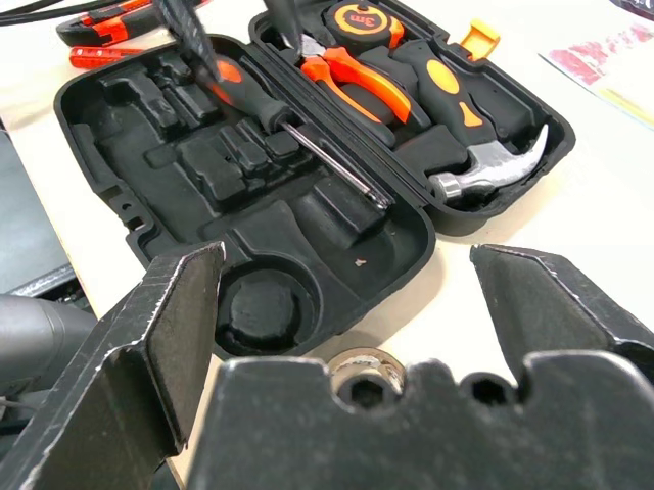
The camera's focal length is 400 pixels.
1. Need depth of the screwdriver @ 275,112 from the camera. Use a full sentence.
The z-distance from the camera to the screwdriver @ 275,112 is 27.0 cm.
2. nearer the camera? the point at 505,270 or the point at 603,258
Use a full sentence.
Comparing the point at 505,270 and the point at 603,258, the smaller distance from the camera belongs to the point at 505,270.
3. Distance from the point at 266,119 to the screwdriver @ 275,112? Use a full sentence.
The distance separating the screwdriver @ 275,112 and the point at 266,119 is roughly 0.8 cm.
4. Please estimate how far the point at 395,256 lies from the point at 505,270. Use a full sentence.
Going straight from the point at 395,256 to the point at 505,270 covers 15.0 cm.
